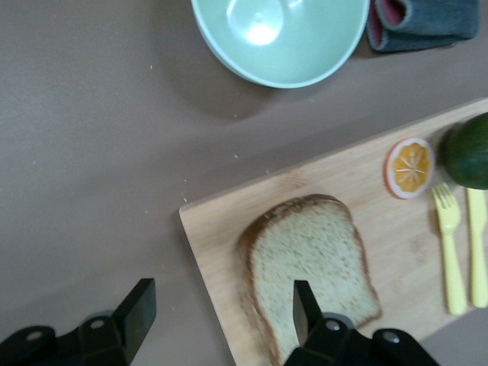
1. Give the straight-line distance between the wooden cutting board at (229, 221) and the tool tip.
8.4 cm
